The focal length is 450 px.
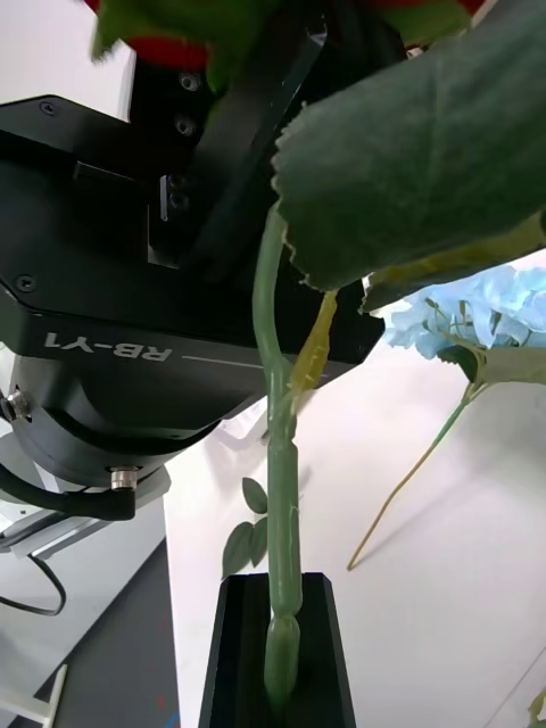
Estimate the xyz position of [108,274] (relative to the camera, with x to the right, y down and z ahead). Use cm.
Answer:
(-3.8, -2.2, 10.6)

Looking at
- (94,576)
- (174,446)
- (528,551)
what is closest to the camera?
(174,446)

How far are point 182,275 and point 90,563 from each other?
300.2cm

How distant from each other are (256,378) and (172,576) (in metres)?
0.616

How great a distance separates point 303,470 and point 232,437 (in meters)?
0.148

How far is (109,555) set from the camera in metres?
2.693

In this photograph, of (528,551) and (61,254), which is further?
(528,551)

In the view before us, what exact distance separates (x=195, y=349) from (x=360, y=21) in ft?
0.251

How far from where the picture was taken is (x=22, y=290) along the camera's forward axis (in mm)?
96

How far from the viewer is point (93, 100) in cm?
182.9

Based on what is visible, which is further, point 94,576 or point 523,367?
point 94,576

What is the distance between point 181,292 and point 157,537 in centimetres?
295.4

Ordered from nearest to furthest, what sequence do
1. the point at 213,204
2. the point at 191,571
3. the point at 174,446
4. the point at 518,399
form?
the point at 213,204
the point at 174,446
the point at 518,399
the point at 191,571

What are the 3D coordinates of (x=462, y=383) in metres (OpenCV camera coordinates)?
(0.184, 0.017, 0.421)

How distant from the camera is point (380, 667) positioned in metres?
0.307

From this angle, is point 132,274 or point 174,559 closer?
point 132,274

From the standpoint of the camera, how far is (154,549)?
2804 mm

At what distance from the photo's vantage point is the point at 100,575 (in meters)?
2.696

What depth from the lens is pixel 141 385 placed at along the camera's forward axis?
0.128 metres

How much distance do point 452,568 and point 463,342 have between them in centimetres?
16.1

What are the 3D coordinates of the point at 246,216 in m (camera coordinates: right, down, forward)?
(-0.004, -0.032, 0.096)

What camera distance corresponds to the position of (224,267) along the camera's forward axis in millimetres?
110

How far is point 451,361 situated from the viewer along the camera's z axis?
37.4cm
